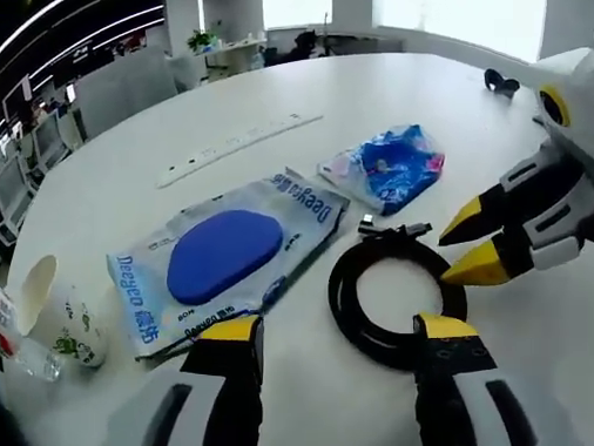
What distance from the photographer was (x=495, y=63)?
1.214 metres

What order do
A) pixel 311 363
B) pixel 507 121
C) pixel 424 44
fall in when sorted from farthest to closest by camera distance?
1. pixel 424 44
2. pixel 507 121
3. pixel 311 363

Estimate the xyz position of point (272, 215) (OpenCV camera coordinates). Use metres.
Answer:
(-0.023, -0.007, 0.234)

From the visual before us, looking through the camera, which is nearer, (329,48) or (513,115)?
(513,115)

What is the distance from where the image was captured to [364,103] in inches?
17.62

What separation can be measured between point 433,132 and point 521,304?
0.314 metres

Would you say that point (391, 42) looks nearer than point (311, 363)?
No

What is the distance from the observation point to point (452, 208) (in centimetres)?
22.5

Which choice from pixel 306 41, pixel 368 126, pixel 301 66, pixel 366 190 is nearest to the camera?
pixel 366 190

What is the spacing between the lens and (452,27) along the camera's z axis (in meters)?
1.356

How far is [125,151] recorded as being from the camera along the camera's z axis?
1.404 feet

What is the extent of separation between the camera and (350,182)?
0.802 feet

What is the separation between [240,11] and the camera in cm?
346.2

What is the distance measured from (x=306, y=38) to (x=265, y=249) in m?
2.564

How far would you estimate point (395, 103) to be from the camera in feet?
1.475

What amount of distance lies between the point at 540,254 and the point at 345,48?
2.701 meters

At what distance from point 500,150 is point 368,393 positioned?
0.421 metres

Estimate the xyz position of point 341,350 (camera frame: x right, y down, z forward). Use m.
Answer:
(0.027, 0.084, 0.147)

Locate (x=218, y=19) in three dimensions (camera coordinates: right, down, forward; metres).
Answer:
(-2.020, -4.625, 4.115)

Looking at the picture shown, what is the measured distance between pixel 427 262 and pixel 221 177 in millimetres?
252

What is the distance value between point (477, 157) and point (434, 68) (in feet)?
2.771

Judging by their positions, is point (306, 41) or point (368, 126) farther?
point (306, 41)

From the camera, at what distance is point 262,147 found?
34.5cm
